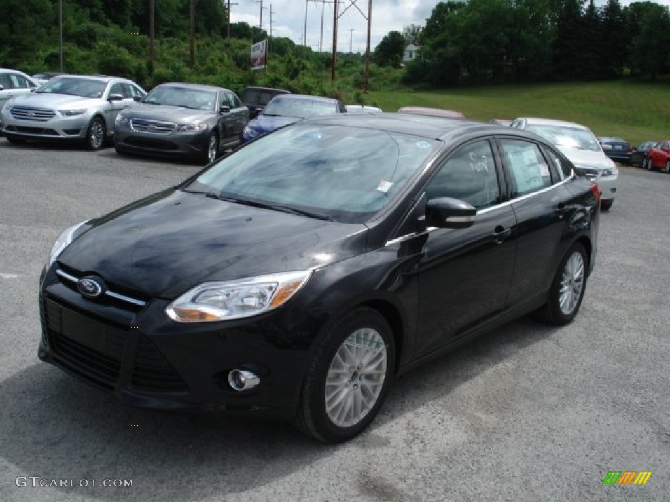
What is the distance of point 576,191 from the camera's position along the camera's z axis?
5.81 meters

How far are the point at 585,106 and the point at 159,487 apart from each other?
8243 cm

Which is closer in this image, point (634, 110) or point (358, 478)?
point (358, 478)

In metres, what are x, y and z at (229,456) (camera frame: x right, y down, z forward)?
(-0.50, 0.98, 3.48)

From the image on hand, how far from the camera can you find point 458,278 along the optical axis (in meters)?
4.34

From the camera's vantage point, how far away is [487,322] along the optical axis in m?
4.79

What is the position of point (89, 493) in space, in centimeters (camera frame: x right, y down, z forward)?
(-103, 102, 307)

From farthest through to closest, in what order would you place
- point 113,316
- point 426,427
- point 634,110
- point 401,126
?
1. point 634,110
2. point 401,126
3. point 426,427
4. point 113,316

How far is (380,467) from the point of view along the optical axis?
3.50 m

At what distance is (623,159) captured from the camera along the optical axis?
3466cm

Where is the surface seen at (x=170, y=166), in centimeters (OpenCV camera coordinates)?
(-327, -168, 1451)

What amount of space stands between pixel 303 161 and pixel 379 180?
595mm

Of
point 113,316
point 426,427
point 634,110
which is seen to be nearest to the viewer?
point 113,316

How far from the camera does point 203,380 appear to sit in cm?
326

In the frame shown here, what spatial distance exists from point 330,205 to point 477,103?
77061mm

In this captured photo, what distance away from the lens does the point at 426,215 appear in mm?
4039

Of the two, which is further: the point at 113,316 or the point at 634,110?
the point at 634,110

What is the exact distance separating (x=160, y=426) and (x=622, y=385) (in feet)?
9.86

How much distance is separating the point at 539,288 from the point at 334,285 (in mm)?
2444

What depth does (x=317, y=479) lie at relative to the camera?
334 cm

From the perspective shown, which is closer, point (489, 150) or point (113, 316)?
point (113, 316)

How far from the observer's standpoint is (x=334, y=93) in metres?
46.7

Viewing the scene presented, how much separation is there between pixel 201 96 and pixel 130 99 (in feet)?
6.71
